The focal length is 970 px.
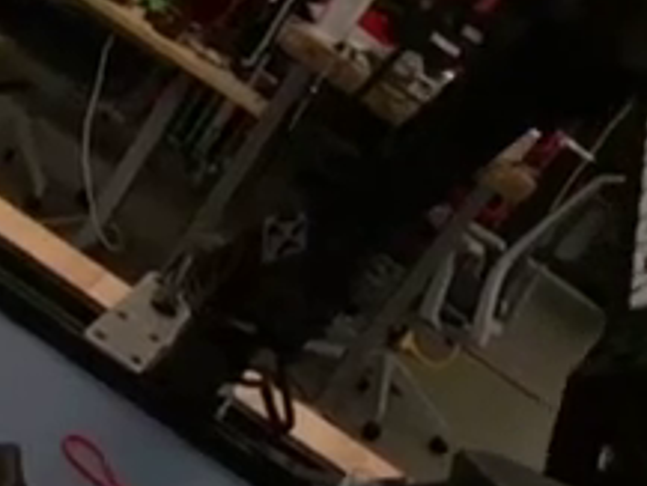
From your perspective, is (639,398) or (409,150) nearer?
(639,398)

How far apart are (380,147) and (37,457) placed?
0.275 m

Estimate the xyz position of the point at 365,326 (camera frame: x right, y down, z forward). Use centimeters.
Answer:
(11.9, 26.4, 307.6)

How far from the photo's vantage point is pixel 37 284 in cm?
71.4

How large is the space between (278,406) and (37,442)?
227 millimetres

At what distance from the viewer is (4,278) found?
2.239ft

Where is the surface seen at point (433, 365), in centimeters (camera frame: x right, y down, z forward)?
(43.4, 50.5, 404.9)

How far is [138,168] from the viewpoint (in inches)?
122.53

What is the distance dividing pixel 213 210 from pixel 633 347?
2479mm

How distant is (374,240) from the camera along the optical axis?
2.024 ft

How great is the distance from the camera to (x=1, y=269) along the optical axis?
2.262ft

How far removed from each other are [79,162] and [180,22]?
0.704 metres

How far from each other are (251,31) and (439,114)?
2274mm

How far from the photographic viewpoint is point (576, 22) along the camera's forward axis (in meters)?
0.486

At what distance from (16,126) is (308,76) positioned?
1.374m

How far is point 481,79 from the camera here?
1.768 ft

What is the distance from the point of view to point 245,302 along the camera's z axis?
2.140ft

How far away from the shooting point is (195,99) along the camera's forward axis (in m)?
3.111

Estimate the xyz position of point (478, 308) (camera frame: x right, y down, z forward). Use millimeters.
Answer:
(483, 217, 3230)
